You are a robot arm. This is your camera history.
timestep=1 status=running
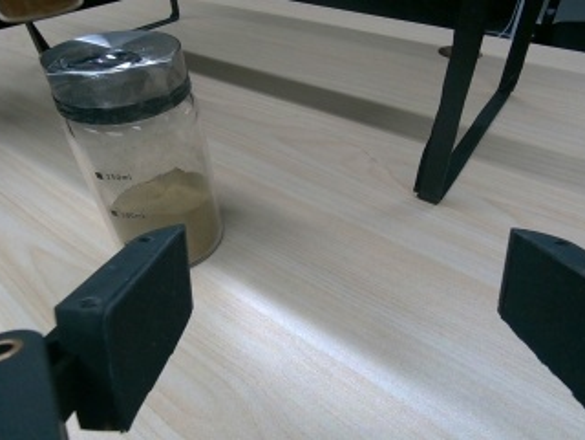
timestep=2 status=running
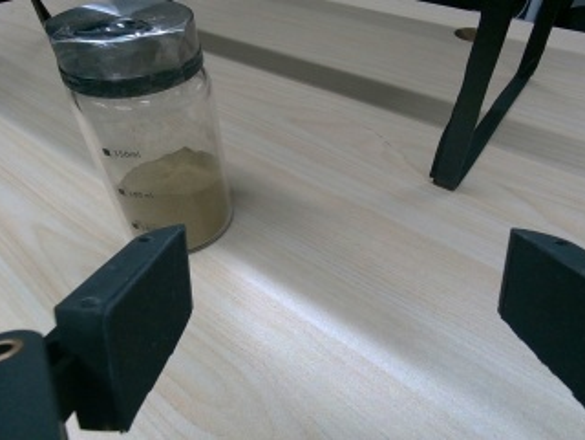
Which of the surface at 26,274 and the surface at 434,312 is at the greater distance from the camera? the surface at 26,274
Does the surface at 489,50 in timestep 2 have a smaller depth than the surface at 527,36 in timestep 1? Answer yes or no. yes
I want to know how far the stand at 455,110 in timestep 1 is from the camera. ~198 mm
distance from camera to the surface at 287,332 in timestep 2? ~171 mm
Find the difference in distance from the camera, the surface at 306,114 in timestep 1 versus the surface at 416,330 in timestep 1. ~166 mm
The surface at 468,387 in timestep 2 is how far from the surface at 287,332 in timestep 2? ~74 mm
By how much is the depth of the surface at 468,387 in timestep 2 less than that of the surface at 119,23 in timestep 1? 451 mm
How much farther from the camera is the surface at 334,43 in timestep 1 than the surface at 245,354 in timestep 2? 322 mm
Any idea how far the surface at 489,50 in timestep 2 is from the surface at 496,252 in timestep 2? ~96 mm
